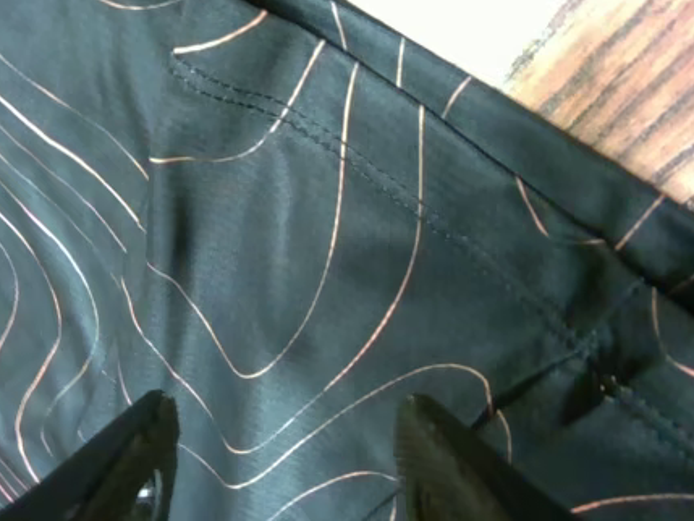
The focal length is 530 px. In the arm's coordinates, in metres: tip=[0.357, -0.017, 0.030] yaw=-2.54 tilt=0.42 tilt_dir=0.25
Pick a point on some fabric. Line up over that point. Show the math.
Fabric: pixel (144, 182)
Spot straight below the gripper: (345, 328)
Offset right in the picture ≈ -0.058 m
Offset up in the picture ≈ 0.031 m
Picture right, in the arm's axes = (cos(yaw), sin(yaw)) = (cos(-2.54), sin(-2.54)) = (-0.824, -0.566)
Picture up, in the arm's axes = (-sin(yaw), cos(yaw)) = (0.566, -0.824)
Move = offset right × picture right + offset up × picture up = -0.058 × (-0.824, -0.566) + 0.031 × (0.566, -0.824) = (0.065, 0.007) m
Goal = tip + move = (0.357, -0.017) + (0.065, 0.007) = (0.422, -0.010) m
Distance to move = √(0.065² + 0.007²) = 0.065 m
Already lined up (within 0.02 m)? 0.065 ≥ 0.02, so no
